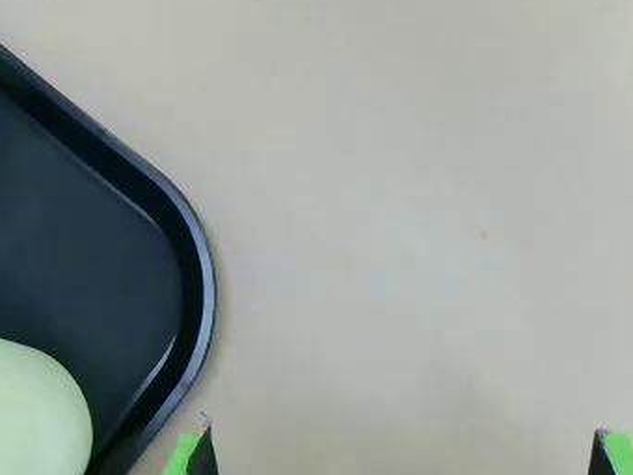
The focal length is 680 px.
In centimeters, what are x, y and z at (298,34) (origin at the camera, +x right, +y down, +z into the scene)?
(-0.8, -8.4, 27.3)

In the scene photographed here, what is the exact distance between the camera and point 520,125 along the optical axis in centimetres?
26.8

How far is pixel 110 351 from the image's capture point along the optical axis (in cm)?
24.1

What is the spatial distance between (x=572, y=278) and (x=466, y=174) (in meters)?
0.060

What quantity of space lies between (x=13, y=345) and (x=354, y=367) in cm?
12.5

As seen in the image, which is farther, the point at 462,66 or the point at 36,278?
the point at 462,66

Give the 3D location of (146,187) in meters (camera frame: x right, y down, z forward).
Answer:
(-0.064, -0.019, 0.248)

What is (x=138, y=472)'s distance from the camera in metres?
0.239

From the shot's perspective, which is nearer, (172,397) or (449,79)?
(172,397)

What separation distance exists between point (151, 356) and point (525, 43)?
201 mm

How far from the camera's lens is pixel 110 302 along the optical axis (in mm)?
245

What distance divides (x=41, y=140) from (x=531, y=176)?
19.9cm

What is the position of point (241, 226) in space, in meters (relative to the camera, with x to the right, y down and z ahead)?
(-0.029, -0.004, 0.258)

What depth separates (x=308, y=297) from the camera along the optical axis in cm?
25.3

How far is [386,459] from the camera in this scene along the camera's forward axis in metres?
0.243

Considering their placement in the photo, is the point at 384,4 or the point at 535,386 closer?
the point at 535,386

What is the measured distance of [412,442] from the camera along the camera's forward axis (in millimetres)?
244

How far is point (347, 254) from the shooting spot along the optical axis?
257 mm

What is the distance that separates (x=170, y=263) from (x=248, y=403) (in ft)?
0.194

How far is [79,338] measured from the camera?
24.3cm

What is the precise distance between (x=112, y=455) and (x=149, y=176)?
103 millimetres
